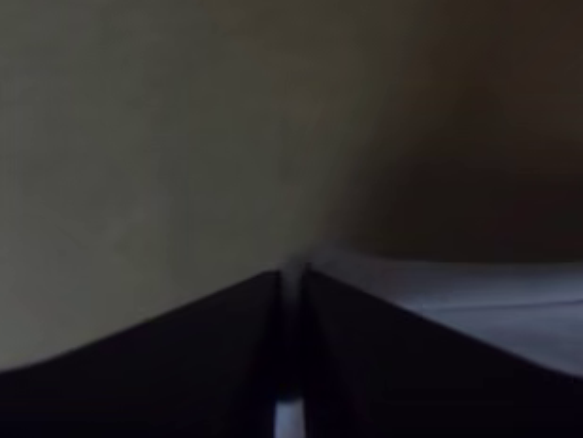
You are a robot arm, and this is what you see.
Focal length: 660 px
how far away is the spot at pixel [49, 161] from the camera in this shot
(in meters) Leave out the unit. 0.160
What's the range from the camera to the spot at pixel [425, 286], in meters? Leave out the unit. 0.157
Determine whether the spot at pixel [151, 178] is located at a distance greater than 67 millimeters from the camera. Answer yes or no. yes
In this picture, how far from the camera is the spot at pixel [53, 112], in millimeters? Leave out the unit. 161
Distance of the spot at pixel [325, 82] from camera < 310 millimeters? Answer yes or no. yes
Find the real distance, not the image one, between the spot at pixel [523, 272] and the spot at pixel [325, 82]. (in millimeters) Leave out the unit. 69
